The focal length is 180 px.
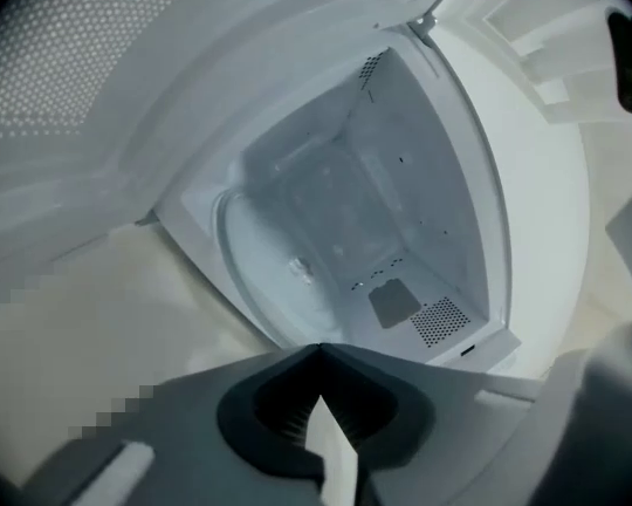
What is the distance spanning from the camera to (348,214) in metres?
0.375

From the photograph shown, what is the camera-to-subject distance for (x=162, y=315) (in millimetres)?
95

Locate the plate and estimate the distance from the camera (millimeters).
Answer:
(277, 274), 192 millimeters

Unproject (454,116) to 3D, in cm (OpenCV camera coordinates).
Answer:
(9.2, -9.3, 8.3)

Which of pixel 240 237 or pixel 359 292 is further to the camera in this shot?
pixel 359 292

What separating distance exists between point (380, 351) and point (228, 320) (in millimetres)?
203

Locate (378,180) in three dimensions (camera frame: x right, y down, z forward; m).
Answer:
(0.116, -0.136, 0.310)

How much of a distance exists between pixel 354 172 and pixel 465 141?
26.8 centimetres

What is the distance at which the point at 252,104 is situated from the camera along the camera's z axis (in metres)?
0.081

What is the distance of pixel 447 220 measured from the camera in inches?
7.38

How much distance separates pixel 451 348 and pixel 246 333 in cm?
23.0

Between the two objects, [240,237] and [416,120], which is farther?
[240,237]

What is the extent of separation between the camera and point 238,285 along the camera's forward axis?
0.429 feet

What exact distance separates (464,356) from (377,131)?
1.007 feet

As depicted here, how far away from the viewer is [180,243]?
0.117m

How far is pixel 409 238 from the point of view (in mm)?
342

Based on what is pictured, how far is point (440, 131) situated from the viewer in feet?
0.303

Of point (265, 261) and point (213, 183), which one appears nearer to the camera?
point (213, 183)
